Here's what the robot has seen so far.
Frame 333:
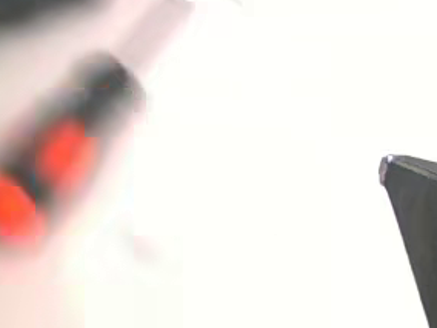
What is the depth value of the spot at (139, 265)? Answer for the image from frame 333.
~188 mm

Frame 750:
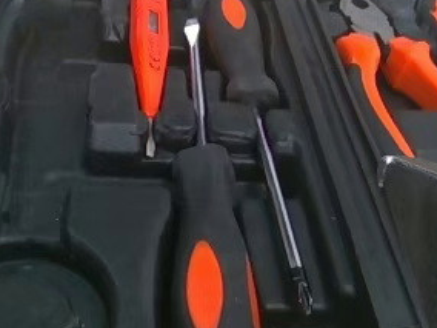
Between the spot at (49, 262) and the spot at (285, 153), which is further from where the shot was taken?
the spot at (285, 153)

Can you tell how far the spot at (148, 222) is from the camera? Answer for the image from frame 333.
~201 mm

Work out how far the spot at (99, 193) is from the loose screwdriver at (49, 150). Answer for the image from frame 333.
~25 mm

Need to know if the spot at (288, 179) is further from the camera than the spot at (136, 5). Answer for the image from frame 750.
no

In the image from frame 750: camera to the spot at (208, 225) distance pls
~201 mm

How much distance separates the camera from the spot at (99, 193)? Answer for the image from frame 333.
~203 mm

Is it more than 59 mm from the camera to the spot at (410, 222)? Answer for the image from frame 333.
yes

